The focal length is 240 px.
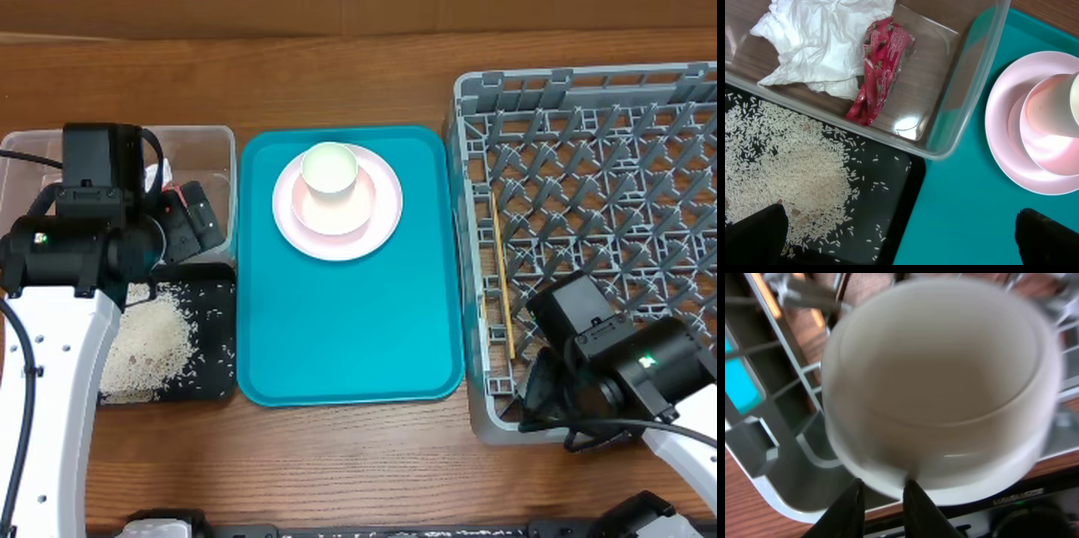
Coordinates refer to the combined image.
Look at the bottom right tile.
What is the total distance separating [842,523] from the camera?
0.060 meters

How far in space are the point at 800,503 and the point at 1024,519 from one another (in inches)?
6.91

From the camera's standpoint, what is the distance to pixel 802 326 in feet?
0.619

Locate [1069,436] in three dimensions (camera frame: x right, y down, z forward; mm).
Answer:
(87, 16, 132)

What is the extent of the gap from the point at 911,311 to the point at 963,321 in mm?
24

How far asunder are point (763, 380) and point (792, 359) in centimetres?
4.1

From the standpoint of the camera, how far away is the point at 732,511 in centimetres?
26.0

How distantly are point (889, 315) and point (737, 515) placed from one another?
0.294 meters

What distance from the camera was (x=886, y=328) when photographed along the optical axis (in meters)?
0.108

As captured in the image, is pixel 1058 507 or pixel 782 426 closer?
pixel 782 426

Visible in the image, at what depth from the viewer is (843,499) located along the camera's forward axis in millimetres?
73

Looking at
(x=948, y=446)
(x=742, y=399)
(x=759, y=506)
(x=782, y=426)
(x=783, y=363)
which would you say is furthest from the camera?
(x=759, y=506)

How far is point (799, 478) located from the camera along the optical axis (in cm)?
14.3

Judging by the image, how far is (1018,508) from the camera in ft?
0.700

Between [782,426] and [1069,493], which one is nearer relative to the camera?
[782,426]

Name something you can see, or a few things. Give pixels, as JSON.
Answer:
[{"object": "white bowl", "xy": [940, 384]}]

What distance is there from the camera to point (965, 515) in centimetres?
22.9

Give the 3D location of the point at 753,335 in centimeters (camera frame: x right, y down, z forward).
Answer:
(-10.6, -5.0, 16.2)
